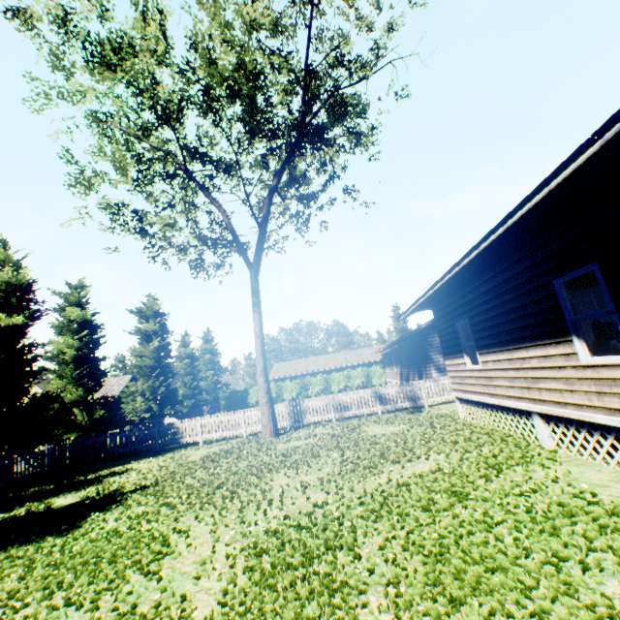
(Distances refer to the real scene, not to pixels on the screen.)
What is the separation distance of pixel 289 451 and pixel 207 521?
17.0ft

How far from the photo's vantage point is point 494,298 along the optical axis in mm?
8062

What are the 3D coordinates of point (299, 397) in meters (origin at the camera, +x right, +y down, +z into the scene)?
(-1.37, 11.84, 41.88)

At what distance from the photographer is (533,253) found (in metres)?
6.33

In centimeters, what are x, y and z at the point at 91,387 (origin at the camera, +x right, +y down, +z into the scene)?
(-1543, 551, 2189)

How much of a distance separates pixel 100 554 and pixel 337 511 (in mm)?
4274

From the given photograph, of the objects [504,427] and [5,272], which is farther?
[5,272]

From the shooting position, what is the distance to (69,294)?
2334cm

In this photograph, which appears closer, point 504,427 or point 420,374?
point 504,427

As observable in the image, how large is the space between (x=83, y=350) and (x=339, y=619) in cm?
2413

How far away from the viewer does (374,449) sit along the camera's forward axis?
9.38 meters

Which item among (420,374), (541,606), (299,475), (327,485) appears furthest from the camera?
(420,374)

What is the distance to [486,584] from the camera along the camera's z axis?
3.27 meters

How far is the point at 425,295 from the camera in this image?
31.6 feet

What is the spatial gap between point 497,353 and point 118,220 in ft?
59.4

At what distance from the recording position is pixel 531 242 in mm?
6328

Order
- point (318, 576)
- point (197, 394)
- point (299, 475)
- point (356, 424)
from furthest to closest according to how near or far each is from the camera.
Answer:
point (197, 394) > point (356, 424) > point (299, 475) > point (318, 576)

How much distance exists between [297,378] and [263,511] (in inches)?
1464

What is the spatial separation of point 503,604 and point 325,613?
1.77 meters

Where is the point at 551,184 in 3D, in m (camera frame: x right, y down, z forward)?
(3.11, -1.61, 3.99)

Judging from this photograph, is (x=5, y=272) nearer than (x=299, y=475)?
No

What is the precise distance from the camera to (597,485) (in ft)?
16.2

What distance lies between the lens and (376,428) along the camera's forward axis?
512 inches
